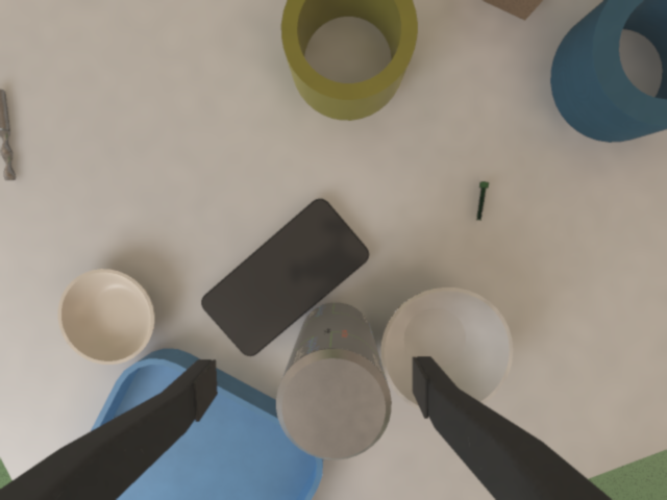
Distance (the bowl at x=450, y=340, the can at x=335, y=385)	158 mm.
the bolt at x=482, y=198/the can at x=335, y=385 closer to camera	The can.
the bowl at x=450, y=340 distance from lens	301 mm.
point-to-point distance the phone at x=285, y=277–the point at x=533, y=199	231 mm.
